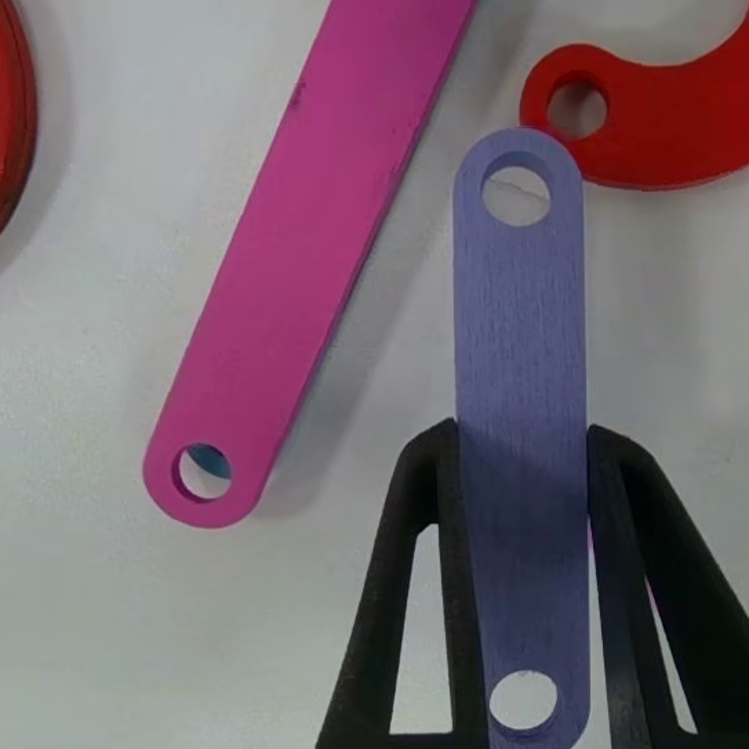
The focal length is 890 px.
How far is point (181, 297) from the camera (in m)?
0.15
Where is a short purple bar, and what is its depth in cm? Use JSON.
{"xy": [520, 326], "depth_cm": 12.3}
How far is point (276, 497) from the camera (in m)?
0.15
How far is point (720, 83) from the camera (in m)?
0.14
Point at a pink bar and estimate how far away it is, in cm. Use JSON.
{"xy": [313, 243], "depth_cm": 13.7}
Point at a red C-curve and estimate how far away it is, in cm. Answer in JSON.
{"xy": [713, 105], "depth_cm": 13.8}
